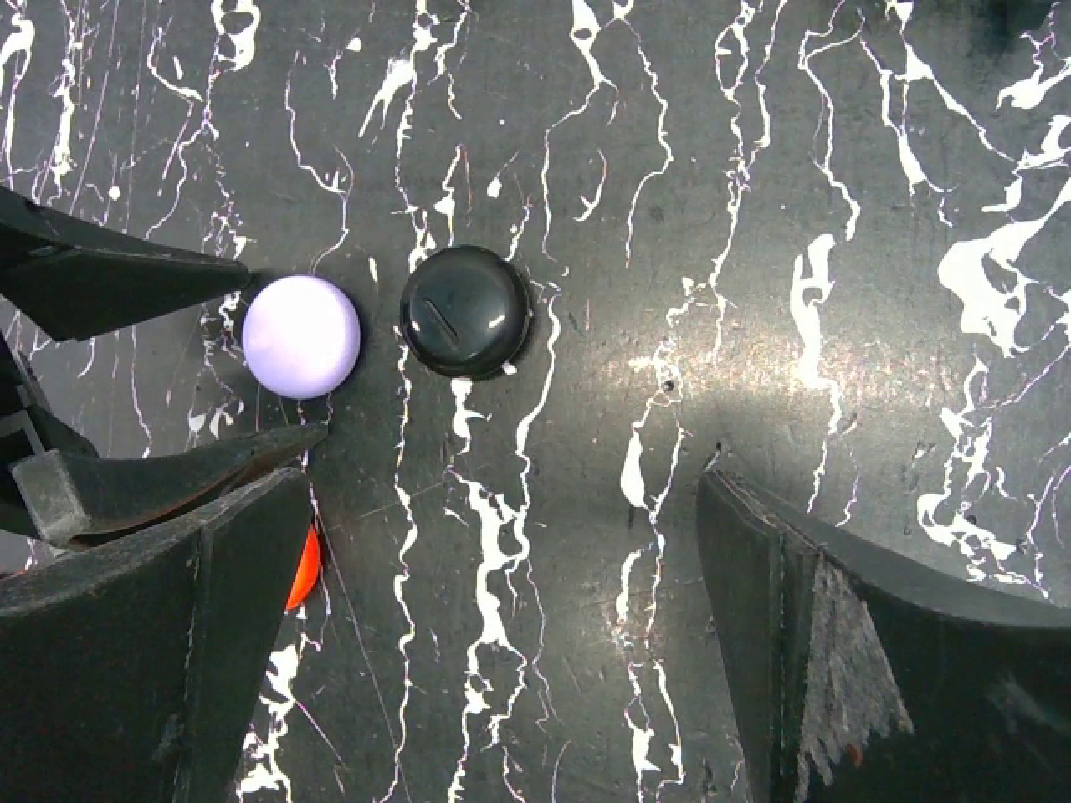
Not the length, the width: how wide is the lilac earbud, in inches?
Approximately 1.9 inches

Could you estimate how far the lilac earbud is from the camera, in inches?
Approximately 10.0 inches

